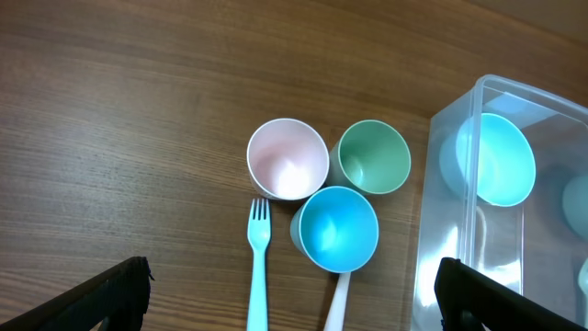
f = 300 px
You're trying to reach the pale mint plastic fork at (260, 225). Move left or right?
left
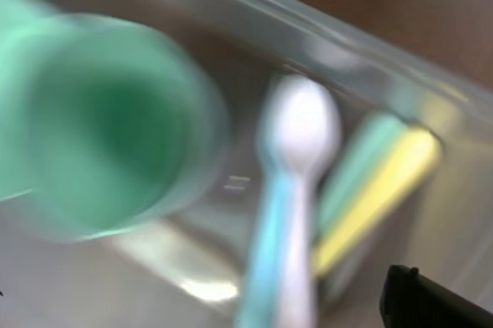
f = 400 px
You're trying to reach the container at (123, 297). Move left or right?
left
